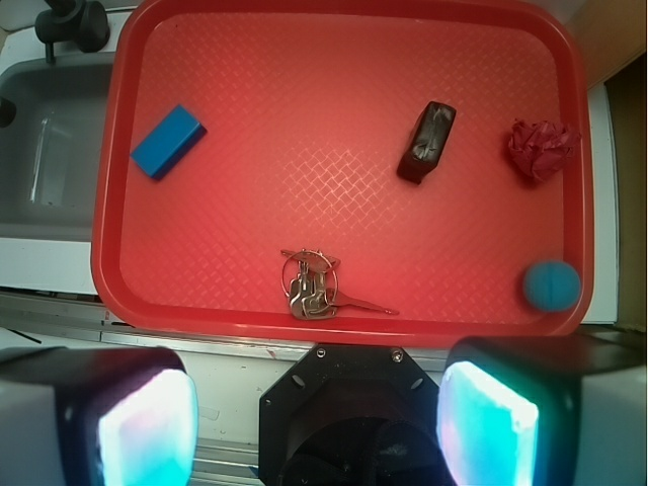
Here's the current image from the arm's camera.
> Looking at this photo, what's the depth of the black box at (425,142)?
0.239 metres
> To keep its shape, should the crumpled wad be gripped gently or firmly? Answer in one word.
Gently
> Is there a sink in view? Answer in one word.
Yes
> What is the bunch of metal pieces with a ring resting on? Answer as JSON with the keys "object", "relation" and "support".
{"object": "bunch of metal pieces with a ring", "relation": "on", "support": "red tray"}
